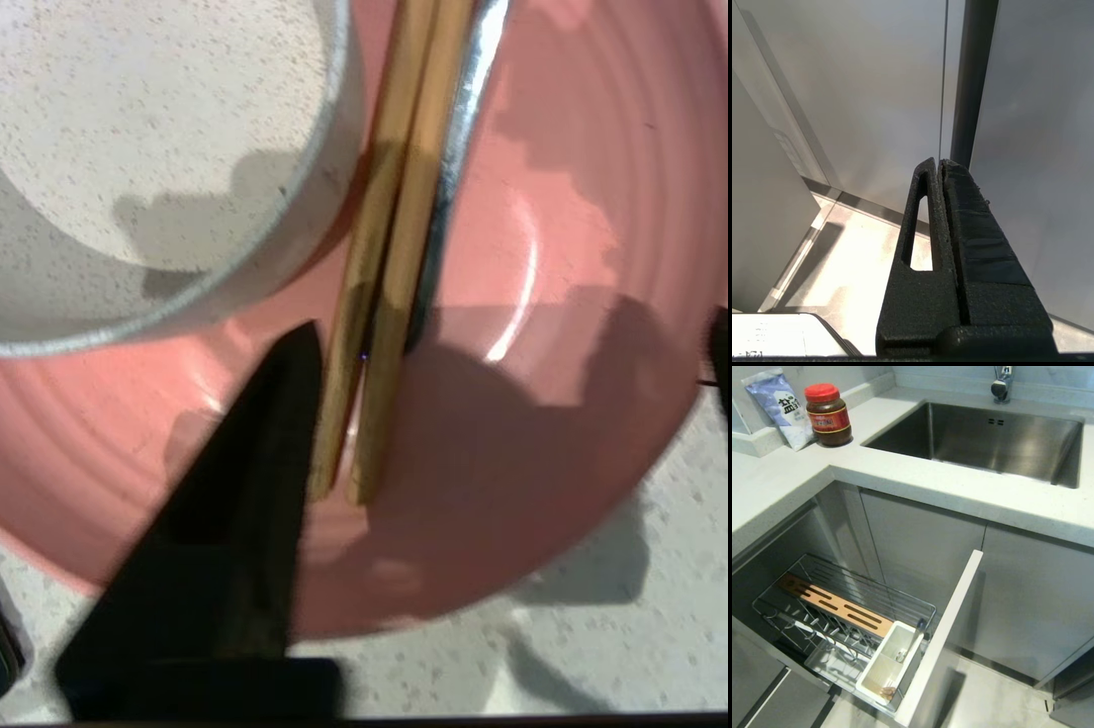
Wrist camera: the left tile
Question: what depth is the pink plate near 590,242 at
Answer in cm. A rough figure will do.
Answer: 16 centimeters

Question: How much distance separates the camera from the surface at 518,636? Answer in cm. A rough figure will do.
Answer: 18 centimeters

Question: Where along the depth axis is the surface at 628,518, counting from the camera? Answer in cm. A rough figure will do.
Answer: 17 centimeters

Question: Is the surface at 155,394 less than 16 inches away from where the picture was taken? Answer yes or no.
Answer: yes

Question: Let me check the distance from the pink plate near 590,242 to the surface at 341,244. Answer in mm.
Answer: 63 millimeters

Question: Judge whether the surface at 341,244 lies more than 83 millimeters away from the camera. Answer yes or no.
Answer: yes

